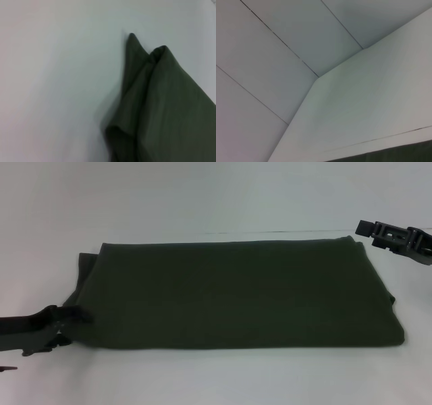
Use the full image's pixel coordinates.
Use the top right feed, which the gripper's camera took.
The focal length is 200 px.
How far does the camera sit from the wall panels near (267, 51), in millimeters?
1135 millimeters
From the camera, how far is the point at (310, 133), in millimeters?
782 millimeters
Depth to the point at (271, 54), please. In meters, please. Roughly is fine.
1.15 meters
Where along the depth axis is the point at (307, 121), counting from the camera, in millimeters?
893 millimeters
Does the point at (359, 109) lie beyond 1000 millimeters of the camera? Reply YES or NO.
NO
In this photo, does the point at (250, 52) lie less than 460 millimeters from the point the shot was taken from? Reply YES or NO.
NO
